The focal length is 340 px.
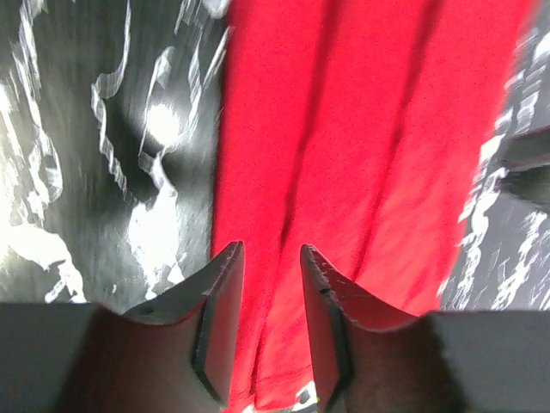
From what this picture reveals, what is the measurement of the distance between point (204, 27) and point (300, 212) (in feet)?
0.396

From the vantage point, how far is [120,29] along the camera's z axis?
144 millimetres

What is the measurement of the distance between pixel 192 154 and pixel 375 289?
7.76 inches

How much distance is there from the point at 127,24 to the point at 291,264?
0.546ft

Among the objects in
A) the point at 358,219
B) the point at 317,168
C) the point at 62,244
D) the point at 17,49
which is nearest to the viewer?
the point at 17,49

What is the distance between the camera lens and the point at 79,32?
138 millimetres

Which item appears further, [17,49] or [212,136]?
[212,136]

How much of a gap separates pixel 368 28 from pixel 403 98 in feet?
0.185

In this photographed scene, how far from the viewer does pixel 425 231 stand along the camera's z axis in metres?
0.299

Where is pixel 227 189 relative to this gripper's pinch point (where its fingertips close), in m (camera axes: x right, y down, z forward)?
(-0.026, -0.031, 0.043)

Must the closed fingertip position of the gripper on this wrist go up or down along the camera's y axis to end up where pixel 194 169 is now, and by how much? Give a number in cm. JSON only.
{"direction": "up", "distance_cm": 4.1}

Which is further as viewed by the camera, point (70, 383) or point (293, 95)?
point (293, 95)

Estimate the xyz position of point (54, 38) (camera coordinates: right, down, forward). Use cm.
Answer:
(-9.0, -6.9, 13.4)

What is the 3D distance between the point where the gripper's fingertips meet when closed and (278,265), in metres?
0.081

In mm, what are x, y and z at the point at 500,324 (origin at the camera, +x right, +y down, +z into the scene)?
(22, 11, 33)

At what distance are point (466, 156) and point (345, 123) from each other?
0.475 ft

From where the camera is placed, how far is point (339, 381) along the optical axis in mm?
64

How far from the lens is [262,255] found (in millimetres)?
220

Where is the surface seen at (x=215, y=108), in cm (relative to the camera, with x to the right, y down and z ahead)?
(-3.2, -5.3, 17.6)

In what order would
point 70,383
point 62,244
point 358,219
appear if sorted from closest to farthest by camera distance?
point 70,383 → point 62,244 → point 358,219

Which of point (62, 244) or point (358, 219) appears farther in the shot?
point (358, 219)

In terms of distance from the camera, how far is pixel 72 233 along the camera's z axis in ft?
0.530

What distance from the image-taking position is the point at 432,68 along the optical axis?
239 mm

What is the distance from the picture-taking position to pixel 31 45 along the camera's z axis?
0.132 metres

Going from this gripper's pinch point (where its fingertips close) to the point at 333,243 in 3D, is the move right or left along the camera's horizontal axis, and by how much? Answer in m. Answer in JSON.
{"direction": "right", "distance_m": 0.044}

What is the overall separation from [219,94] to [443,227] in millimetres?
243

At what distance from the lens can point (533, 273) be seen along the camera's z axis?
0.472 meters
